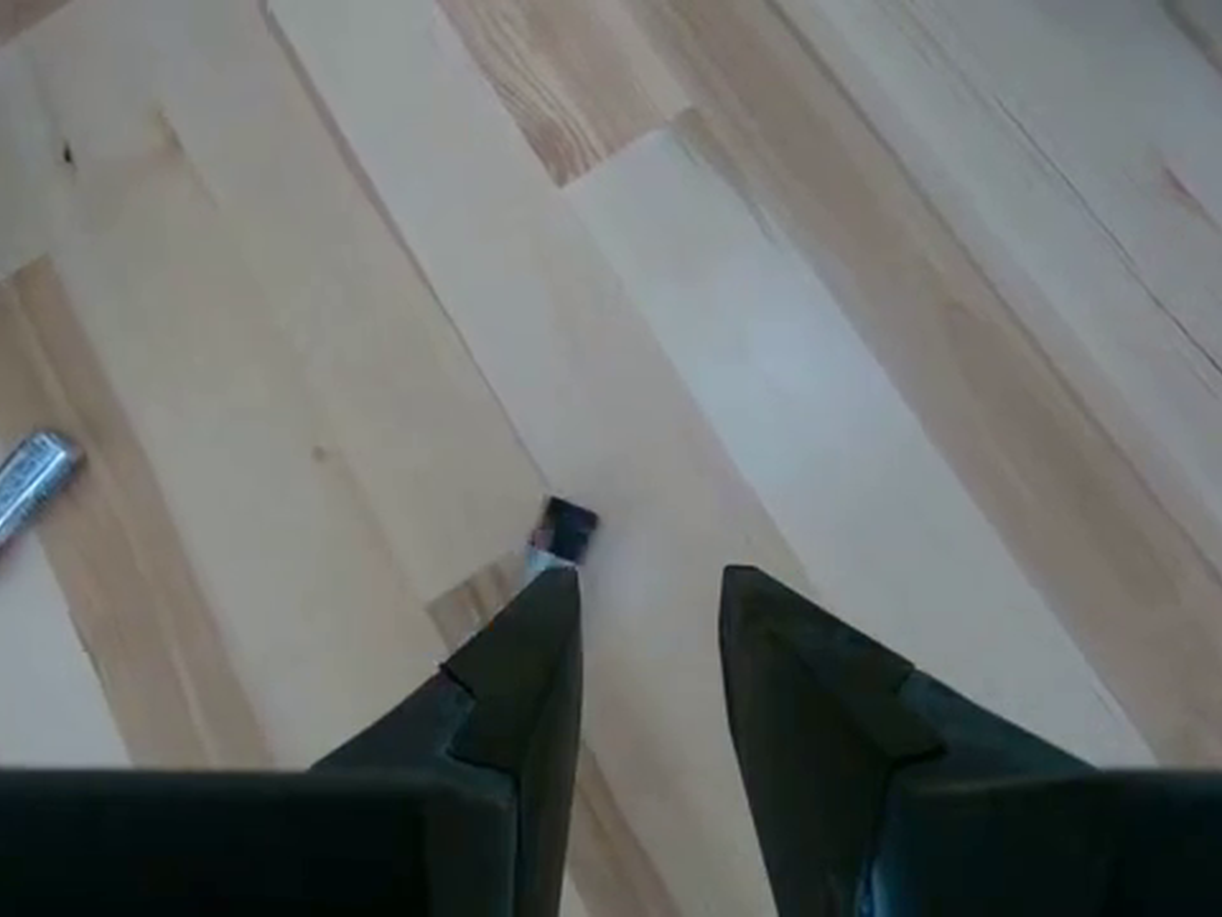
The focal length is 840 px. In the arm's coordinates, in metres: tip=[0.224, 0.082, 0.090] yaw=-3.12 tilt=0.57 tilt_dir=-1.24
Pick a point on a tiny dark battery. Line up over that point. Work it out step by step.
Tiny dark battery: at (563, 528)
Going straight down, the gripper lands at: (683, 616)
Offset right in the image: about -0.030 m
Offset up in the image: about 0.022 m
Image right, in the arm's axes = (cos(yaw), sin(yaw)) = (cos(-3.12), sin(-3.12)) = (-1.000, -0.022)
Image up, in the arm's axes = (-sin(yaw), cos(yaw)) = (0.022, -1.000)
Move = offset right * image right + offset up * image up = -0.030 * (-1.000, -0.022) + 0.022 * (0.022, -1.000) = (0.030, -0.021) m
New position = tip + move = (0.224, 0.082) + (0.030, -0.021) = (0.254, 0.061) m
Distance to move = sqrt(0.030^2 + (-0.021)^2) = 0.037 m
Lined up before moving (within 0.02 m)? 0.037 >= 0.02, so no
